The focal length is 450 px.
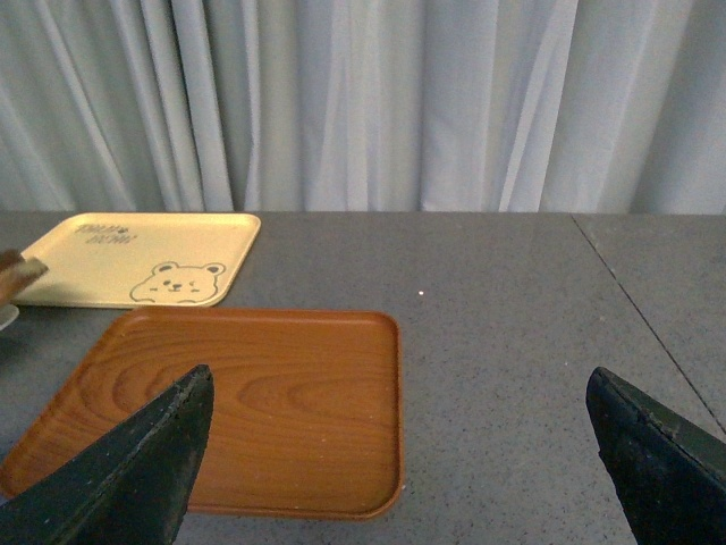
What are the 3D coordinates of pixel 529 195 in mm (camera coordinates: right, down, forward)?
(248, -123, 675)

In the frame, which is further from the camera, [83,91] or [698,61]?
[83,91]

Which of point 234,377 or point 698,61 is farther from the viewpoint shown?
point 698,61

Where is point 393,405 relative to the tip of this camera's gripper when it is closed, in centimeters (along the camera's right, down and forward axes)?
(1.8, 8.9, 29.3)

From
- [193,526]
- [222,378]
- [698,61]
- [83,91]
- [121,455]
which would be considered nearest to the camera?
[121,455]

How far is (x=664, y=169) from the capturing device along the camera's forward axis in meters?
0.668

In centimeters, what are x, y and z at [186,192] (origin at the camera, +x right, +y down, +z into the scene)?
(-27.7, -13.4, 70.6)

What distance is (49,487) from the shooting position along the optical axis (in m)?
0.064

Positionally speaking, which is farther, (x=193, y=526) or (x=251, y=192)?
(x=251, y=192)

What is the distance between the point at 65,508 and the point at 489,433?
1.167ft

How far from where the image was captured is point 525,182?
0.662m

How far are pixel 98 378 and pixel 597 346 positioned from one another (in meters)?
0.490

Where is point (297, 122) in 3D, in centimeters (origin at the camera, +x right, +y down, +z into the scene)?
(-9.5, -22.5, 65.2)

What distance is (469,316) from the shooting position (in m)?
0.496

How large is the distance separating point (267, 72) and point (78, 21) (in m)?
0.258

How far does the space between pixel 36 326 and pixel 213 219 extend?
0.277 metres

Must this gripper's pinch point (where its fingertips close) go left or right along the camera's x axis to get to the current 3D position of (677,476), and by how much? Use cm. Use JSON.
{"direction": "right", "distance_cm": 4.4}

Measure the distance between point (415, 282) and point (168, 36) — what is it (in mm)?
450

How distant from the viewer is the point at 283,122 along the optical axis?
2.142ft

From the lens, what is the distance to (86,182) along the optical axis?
2.391 feet

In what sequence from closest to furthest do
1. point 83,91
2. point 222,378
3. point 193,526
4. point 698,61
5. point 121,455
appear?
point 121,455
point 193,526
point 222,378
point 698,61
point 83,91

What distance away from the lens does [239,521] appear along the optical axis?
0.312 m

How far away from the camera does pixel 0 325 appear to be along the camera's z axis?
43.1 centimetres

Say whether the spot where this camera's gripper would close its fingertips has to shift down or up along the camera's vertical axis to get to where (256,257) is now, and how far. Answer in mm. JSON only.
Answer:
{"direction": "up", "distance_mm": 51}

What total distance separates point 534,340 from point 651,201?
1.321 ft

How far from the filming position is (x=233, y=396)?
40.4cm

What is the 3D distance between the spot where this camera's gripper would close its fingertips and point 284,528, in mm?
263
